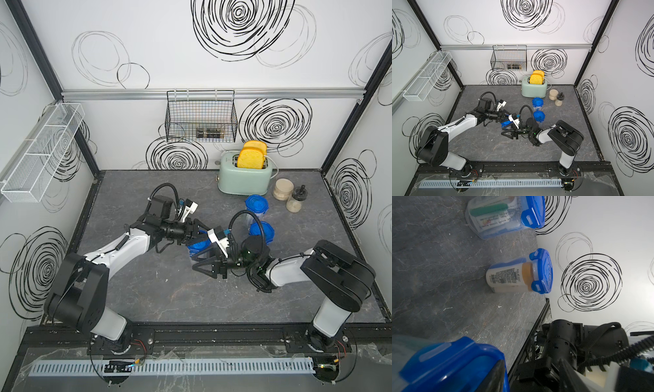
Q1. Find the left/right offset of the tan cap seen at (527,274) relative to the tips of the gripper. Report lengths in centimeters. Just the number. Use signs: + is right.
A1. -0.7

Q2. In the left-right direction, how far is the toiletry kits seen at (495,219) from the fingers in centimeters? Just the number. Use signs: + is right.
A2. -6.6

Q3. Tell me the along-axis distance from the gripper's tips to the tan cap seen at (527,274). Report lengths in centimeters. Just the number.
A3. 16.0

